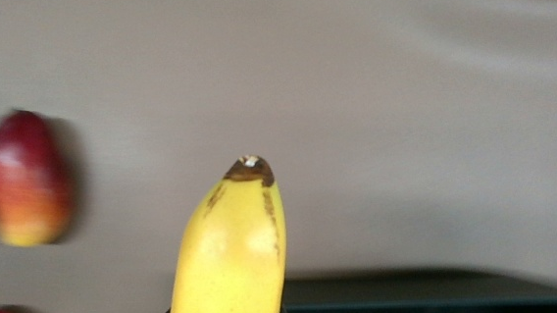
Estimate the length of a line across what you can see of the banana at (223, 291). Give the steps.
True span: about 3.5 cm
Endpoints: (173, 285), (280, 298)
Apparent span = sqrt((280 - 173)^2 + (298 - 285)^2) = 108 px
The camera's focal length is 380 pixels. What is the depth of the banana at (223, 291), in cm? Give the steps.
Depth = focal length * true span / apparent span = 380 * 3.5 / 108 = 12.3 cm
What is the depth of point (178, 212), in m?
0.374
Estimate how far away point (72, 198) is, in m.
0.369
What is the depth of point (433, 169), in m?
0.371
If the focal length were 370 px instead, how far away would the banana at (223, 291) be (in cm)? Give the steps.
Depth = focal length * true span / apparent span = 370 * 3.5 / 108 = 12.0 cm
